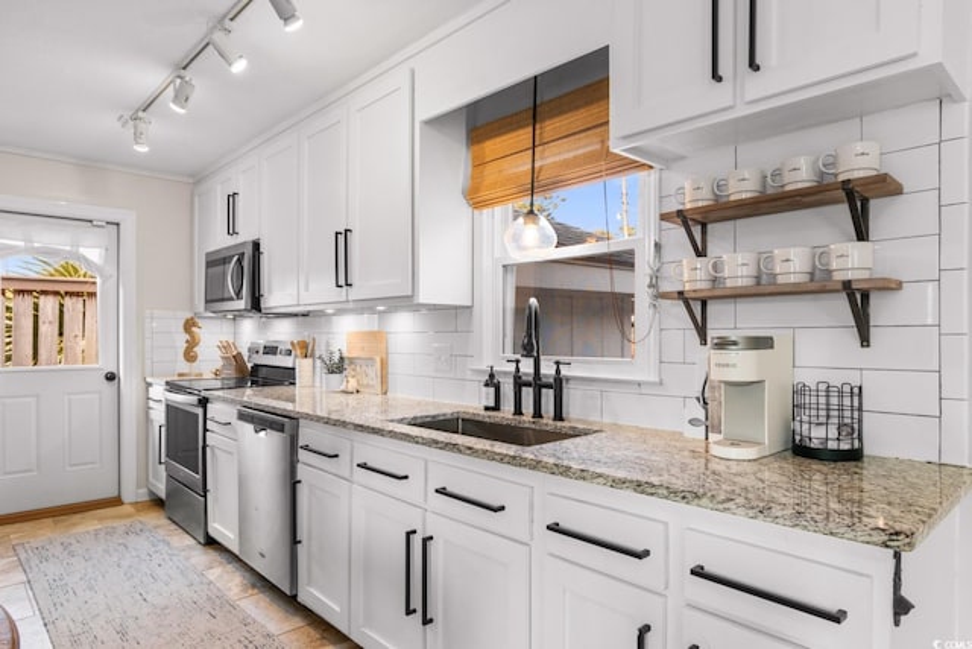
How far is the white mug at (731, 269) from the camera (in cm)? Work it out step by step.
Edge pixels: (710, 269), (759, 269)
Real span ≈ 13.6 cm
Apparent span = 759 - 710 = 49 px
Focal length ≈ 610 px
Depth = focal length × real span / apparent span = 610 × 13.6 / 49 = 169.3 cm
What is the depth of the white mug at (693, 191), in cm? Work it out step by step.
Edge pixels: (675, 192), (715, 192)
Real span ≈ 11.7 cm
Apparent span = 715 - 675 = 40 px
Depth = focal length × real span / apparent span = 610 × 11.7 / 40 = 178.4 cm
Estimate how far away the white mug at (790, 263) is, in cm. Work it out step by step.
Edge pixels: (759, 264), (814, 264)
Real span ≈ 14.1 cm
Apparent span = 814 - 759 = 55 px
Depth = focal length × real span / apparent span = 610 × 14.1 / 55 = 156.4 cm
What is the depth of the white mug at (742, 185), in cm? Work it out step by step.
Edge pixels: (713, 188), (765, 180)
Real span ≈ 14.5 cm
Apparent span = √((765 - 713)² + (188 - 180)²) = 53 px
Depth = focal length × real span / apparent span = 610 × 14.5 / 53 = 166.9 cm
